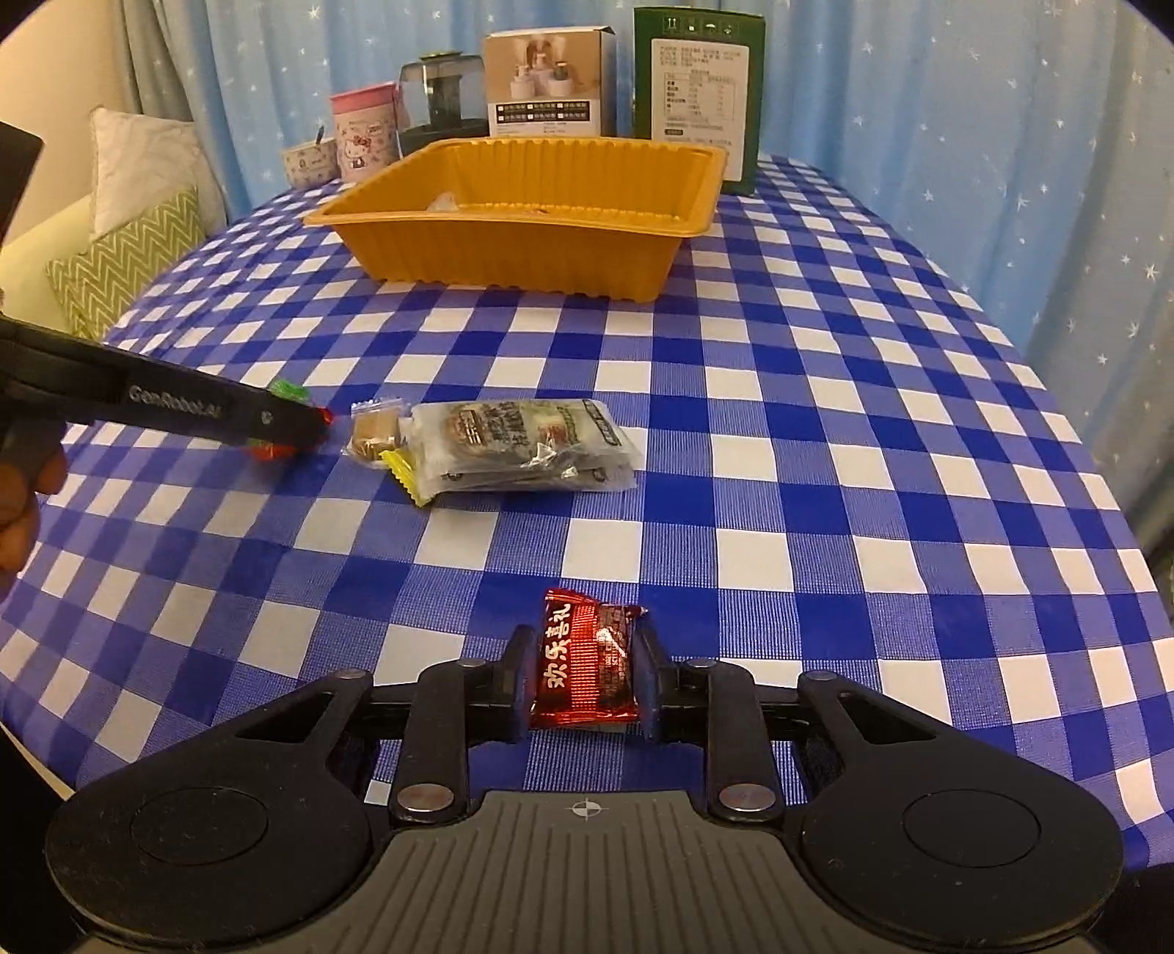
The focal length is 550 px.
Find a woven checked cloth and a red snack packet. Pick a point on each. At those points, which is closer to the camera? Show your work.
Woven checked cloth: at (866, 494), depth ~ 21.5 cm
Red snack packet: at (585, 660), depth ~ 13.4 cm
Compare the depths: 13.4 < 21.5
Answer: red snack packet
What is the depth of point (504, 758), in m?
0.148
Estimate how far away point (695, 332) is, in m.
0.302
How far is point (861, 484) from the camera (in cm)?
21.9
